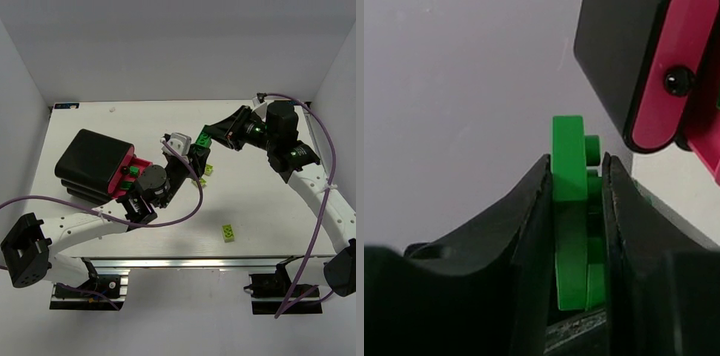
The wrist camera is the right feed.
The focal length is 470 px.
> Give your best guess for how wide the round black knob at column 675, row 80 is.
roughly 26mm
> Estimate the camera's range to the round black knob at column 675, row 80.
roughly 431mm
